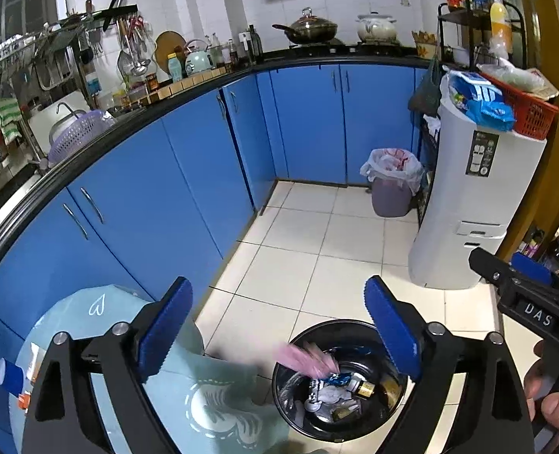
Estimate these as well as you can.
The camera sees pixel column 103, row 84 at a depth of 75.9cm.
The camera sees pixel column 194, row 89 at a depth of 73.3cm.
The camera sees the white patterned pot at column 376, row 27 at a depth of 85.1cm.
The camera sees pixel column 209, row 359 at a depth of 28.5cm.
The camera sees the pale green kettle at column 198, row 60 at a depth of 107.1cm.
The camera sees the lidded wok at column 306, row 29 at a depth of 99.6cm.
